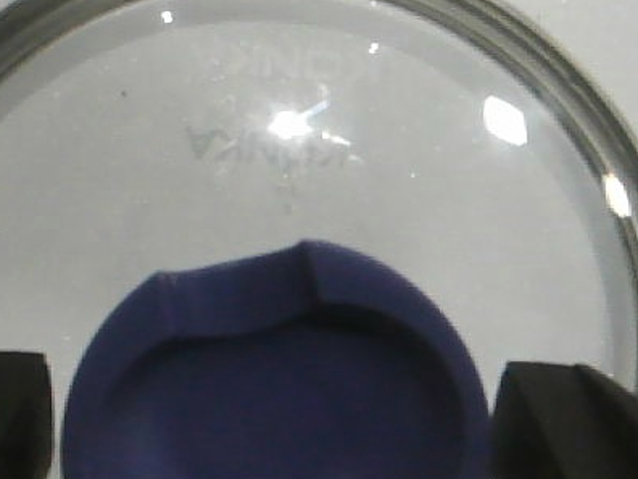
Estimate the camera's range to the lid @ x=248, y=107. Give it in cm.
Its depth is about 16.8 cm.
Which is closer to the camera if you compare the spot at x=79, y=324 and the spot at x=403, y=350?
Going with the spot at x=403, y=350.
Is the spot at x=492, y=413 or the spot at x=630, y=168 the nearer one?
That's the spot at x=492, y=413.
